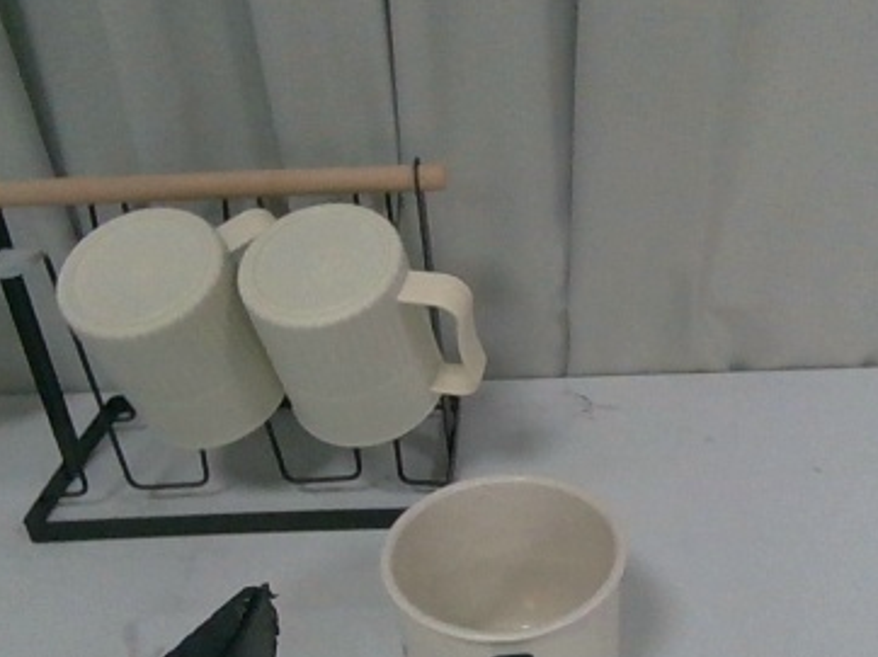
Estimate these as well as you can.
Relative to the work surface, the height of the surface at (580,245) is 10.5cm.
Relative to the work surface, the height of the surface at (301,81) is 21.1cm.
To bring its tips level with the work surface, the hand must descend 26.4cm.
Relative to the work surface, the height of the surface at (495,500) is 7.8cm.
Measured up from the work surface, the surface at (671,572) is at 0.0cm.
